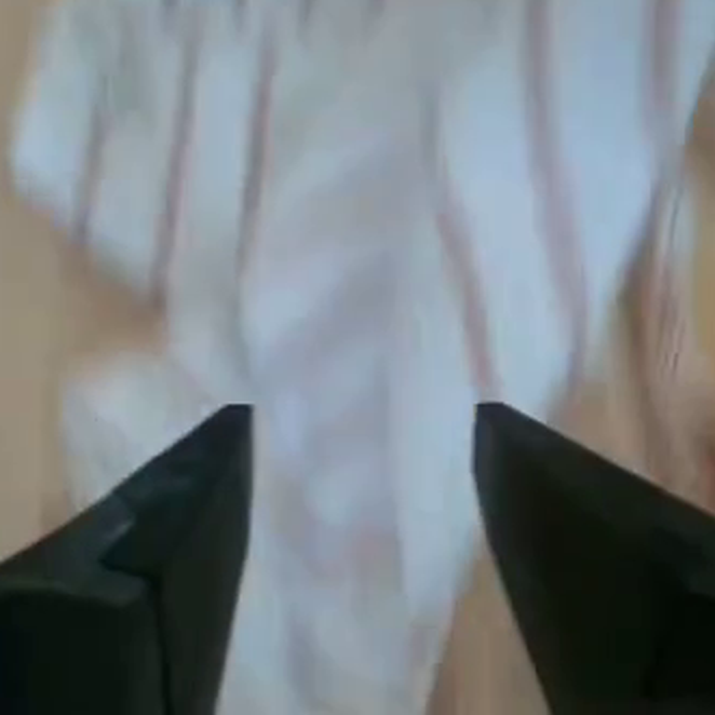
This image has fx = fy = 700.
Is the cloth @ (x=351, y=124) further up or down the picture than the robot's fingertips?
Up
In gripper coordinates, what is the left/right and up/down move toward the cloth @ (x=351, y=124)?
0.5in to the right, 1.2in up
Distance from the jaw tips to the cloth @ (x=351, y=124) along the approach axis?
Approximately 9.7in
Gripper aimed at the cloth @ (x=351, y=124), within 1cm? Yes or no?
No
